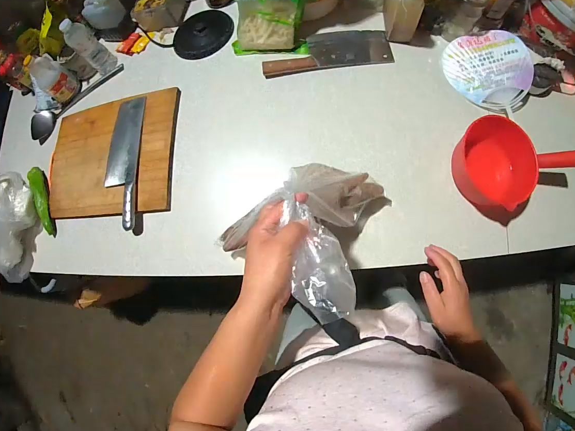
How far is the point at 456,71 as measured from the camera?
58.4 cm

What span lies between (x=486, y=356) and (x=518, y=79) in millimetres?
592

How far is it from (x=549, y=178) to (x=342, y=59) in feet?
1.785

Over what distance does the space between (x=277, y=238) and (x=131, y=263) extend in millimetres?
472

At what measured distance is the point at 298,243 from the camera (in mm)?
329

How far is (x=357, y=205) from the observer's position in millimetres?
522

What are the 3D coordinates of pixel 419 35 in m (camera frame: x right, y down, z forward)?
(0.296, -0.430, 0.609)

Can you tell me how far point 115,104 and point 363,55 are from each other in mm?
603

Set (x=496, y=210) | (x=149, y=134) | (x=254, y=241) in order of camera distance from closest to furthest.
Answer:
(x=254, y=241)
(x=496, y=210)
(x=149, y=134)

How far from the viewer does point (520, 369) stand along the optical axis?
111.0 centimetres

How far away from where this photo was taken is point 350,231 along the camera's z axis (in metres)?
0.589

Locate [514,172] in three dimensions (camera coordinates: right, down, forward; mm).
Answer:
(471, -94, 534)

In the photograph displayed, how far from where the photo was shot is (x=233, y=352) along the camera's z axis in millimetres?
296

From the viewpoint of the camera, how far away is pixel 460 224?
1.836ft

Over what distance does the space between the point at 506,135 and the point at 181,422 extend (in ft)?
2.295

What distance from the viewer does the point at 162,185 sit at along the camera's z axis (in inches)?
24.48

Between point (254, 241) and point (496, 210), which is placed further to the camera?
point (496, 210)

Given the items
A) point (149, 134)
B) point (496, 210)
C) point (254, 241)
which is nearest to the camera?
point (254, 241)

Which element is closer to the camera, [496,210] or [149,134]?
[496,210]

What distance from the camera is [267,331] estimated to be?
1.038ft

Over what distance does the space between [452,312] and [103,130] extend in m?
0.810

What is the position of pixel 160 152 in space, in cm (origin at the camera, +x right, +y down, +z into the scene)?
(-27.0, -13.2, 62.5)
